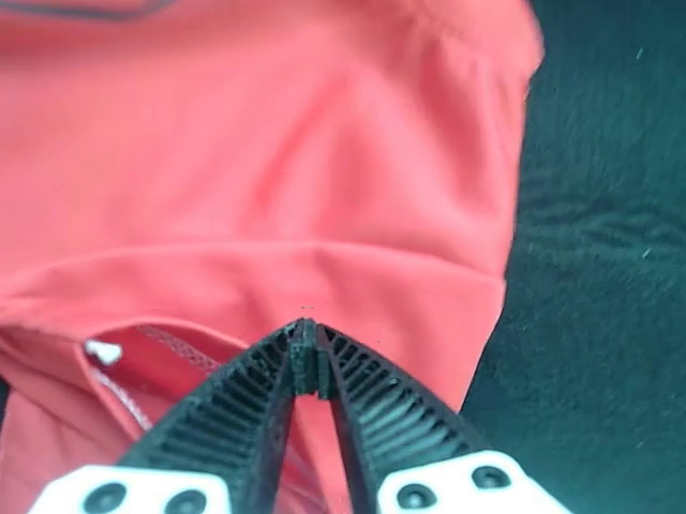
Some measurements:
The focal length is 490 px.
Measured from the camera, the closer of pixel (x=94, y=20) and pixel (x=348, y=405) is pixel (x=348, y=405).
The camera sees pixel (x=361, y=196) at a depth of 153 mm.
In camera coordinates, pixel (x=563, y=209) has a depth of 184 mm.
Out of pixel (x=441, y=478) and pixel (x=599, y=20), closest to the camera is pixel (x=441, y=478).
Seen from the camera, pixel (x=118, y=88) lies at a depth of 146 mm.
The vector from pixel (x=118, y=88) to pixel (x=441, y=478) has a length of 136 mm.
